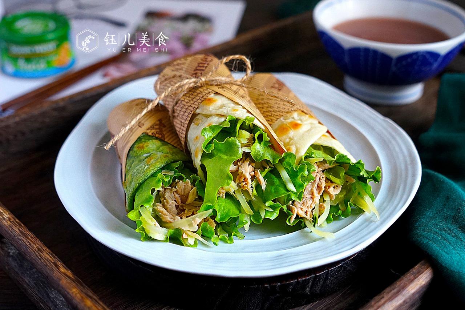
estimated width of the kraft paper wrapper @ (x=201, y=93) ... 2.8 inches
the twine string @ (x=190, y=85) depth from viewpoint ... 22.7 inches
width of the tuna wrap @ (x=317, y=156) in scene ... 2.3 inches
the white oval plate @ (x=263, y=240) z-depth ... 20.1 inches
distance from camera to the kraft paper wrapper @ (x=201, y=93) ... 22.6 inches
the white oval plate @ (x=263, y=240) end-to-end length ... 10.3 inches
